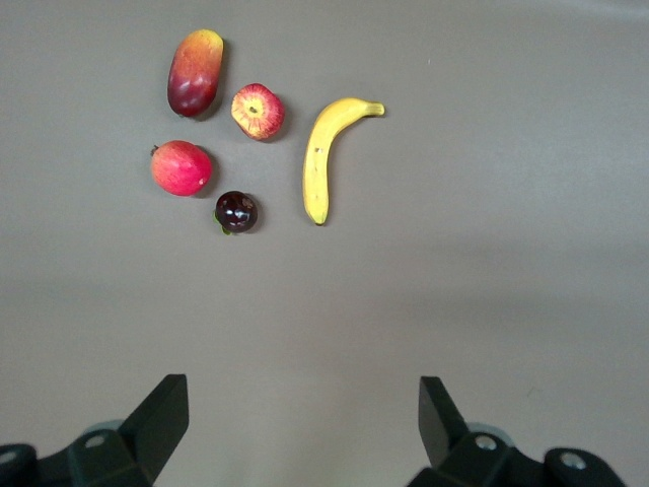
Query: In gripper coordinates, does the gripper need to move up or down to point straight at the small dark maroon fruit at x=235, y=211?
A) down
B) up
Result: B) up
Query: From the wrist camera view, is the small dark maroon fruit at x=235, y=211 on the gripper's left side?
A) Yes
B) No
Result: A) Yes
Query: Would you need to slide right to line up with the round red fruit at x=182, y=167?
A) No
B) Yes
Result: A) No
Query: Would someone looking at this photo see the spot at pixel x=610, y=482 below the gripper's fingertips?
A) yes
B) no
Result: A) yes
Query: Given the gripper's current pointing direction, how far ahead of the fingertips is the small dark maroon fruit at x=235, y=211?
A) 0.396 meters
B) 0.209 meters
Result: A) 0.396 meters
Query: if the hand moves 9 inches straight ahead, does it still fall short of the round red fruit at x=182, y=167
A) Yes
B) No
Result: A) Yes
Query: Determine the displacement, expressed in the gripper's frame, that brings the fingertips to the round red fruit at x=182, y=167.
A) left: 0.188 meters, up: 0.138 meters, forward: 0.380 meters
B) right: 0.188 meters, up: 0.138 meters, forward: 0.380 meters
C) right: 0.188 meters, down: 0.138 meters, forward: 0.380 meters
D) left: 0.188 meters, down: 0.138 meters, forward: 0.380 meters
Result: A) left: 0.188 meters, up: 0.138 meters, forward: 0.380 meters
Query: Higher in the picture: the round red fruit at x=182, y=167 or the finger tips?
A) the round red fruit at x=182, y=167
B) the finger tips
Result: A) the round red fruit at x=182, y=167
